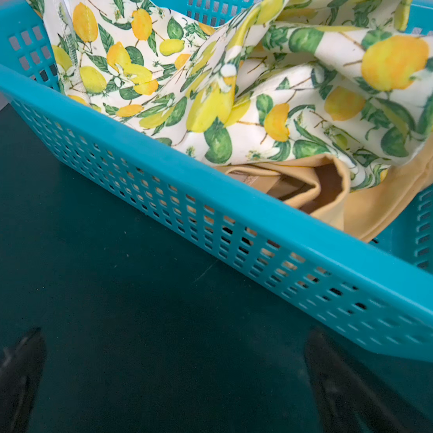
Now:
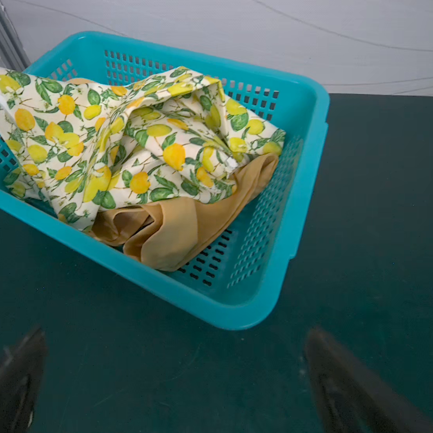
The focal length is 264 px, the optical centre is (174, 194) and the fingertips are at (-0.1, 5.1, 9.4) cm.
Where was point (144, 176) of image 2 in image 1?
[283, 116]
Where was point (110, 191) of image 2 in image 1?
[230, 127]
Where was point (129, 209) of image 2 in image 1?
[250, 169]
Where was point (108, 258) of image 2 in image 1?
[275, 215]
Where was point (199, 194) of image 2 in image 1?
[356, 166]
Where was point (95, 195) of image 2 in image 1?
[211, 125]
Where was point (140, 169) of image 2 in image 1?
[287, 98]
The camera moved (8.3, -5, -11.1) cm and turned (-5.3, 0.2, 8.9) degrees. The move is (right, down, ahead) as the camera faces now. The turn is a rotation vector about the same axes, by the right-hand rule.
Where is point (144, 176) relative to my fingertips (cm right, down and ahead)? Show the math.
Same point in image 1: (283, 116)
Lens distortion: small
Corrected for the turn = (283, 116) rotated by (5.3, -0.2, -8.9) degrees = (270, 72)
Shift in x = 270 - 144 = 126 px
Pixels from centre = 270 - 174 = 96 px
Depth = (focal length * move right - pixels from centre * move ahead) / shift = (264 * 8.3 - 96 * (-11.1)) / 126 = (2191.2 - (-1065.6)) / 126 = 3256.8 / 126 = 25.8 cm
Right of the camera ~ -3.0 cm
Down from the camera ~ -1.6 cm
From the fingertips = (right, down, depth) - fingertips = (-3.0, -1.6, 25.8) - (-0.1, 5.1, 9.4) = (-2.9, -6.7, 16.4) cm
Between the fingers? no
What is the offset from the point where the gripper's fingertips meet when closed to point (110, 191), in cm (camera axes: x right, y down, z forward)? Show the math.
Same point in image 1: (230, 127)
Lens distortion: small
Corrected for the turn = (230, 127) rotated by (5.3, -0.2, -8.9) degrees = (217, 92)
Shift in x = 217 - 110 = 107 px
Pixels from centre = 217 - 174 = 43 px
Depth = (focal length * move right - pixels from centre * move ahead) / shift = (264 * 8.3 - 43 * (-11.1)) / 107 = (2191.2 - (-477.3)) / 107 = 2668.5 / 107 = 24.9 cm
Right of the camera = (x - centre x) * depth / focal length = (110 - 174) * 24.9 / 264 = -6.0 cm
Down from the camera = (y - centre y) * depth / focal length = (191 - 194) * 24.9 / 264 = -0.3 cm
From the fingertips = (right, down, depth) - fingertips = (-6.0, -0.3, 24.9) - (-0.1, 5.1, 9.4) = (-5.9, -5.4, 15.5) cm
Between the fingers? no
